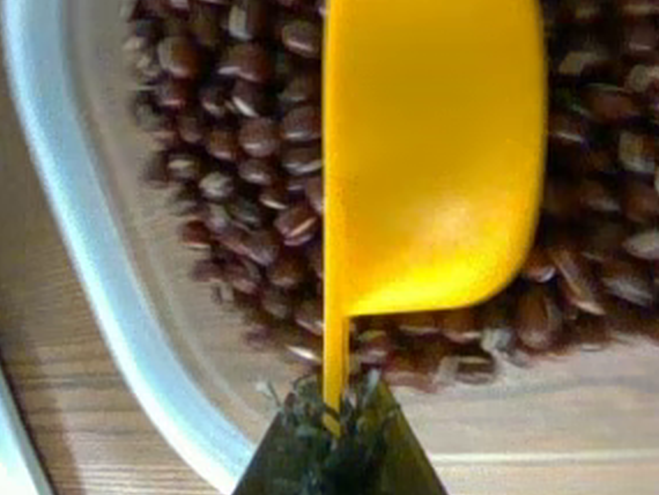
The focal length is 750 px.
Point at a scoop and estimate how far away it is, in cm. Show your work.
Location: (433, 40)
Edges: (324, 160), (542, 160)
Size in pixels = 542 − 324 = 218 px
True size ≈ 2.9 cm
Depth = focal length × true size ÷ size in pixels = 750 × 2.9 ÷ 218 = 10.0 cm
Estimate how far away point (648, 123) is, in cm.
10.9
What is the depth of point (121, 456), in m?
0.279
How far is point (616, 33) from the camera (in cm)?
10.7
